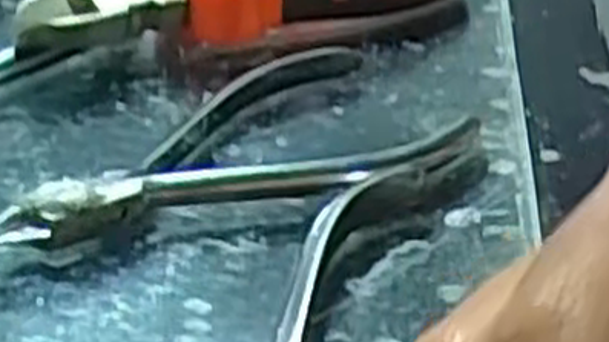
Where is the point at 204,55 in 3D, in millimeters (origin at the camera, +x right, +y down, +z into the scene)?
(-27, -31, 324)

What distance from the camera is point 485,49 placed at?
1.134ft

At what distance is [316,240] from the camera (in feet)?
0.778

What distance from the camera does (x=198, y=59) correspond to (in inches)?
12.72

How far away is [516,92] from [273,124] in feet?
0.232

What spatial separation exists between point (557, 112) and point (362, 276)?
0.338 ft

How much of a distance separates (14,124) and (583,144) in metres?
0.142

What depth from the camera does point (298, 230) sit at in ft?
0.847

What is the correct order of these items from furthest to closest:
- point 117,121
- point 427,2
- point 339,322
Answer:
point 427,2, point 117,121, point 339,322

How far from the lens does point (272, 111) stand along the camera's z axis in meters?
0.303

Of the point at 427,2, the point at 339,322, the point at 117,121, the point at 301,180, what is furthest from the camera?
the point at 427,2

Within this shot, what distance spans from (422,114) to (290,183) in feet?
0.191

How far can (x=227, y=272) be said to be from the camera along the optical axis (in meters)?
0.244

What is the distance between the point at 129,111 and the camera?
0.296 m

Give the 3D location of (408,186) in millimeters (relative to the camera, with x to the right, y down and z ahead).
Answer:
(23, 3, 265)

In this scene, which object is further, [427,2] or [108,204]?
[427,2]

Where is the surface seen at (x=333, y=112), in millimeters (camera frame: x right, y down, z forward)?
(7, -15, 307)

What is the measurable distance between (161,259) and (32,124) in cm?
6.2

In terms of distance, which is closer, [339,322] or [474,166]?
[339,322]

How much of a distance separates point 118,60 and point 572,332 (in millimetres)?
218

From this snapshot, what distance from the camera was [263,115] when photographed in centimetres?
29.9

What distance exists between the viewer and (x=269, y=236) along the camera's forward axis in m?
0.255

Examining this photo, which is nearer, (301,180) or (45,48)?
(301,180)
